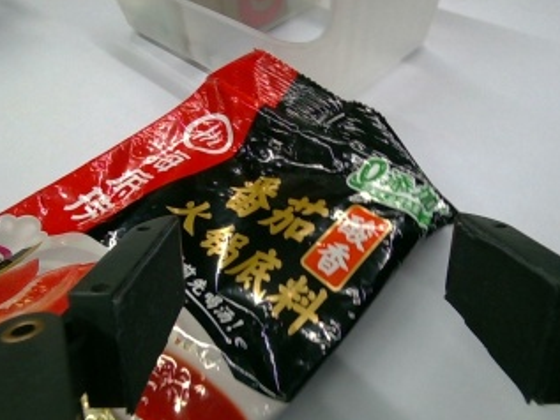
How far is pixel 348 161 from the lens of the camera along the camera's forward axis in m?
0.16

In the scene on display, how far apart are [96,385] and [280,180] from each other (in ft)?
0.38

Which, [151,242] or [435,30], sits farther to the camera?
[435,30]

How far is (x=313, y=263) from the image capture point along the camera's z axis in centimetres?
13.5

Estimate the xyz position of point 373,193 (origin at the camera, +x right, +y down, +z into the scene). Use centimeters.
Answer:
(3.6, -0.6, 14.9)

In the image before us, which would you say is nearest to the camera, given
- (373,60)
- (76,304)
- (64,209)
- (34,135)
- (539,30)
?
(76,304)

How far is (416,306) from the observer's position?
152 millimetres

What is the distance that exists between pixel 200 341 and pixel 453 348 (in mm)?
92

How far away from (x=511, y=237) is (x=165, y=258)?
0.07 metres

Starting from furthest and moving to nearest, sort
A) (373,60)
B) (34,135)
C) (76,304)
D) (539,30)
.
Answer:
1. (539,30)
2. (34,135)
3. (373,60)
4. (76,304)

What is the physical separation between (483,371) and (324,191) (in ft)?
0.29

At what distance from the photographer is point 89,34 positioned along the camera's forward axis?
1.087ft

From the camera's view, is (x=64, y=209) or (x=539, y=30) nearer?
(x=64, y=209)

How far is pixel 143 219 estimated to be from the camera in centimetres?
15.1

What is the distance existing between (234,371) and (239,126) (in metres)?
0.12

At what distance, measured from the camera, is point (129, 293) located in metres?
0.07

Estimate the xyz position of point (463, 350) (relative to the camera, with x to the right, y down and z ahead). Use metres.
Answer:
(0.068, 0.052, 0.140)

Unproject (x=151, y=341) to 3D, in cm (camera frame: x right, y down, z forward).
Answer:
(-2.6, 2.6, 7.6)

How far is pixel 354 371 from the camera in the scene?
0.14m

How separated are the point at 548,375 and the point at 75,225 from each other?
0.536 feet

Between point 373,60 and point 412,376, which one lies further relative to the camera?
point 373,60

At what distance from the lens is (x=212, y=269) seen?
0.14 m

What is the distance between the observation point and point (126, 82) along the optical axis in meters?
0.28
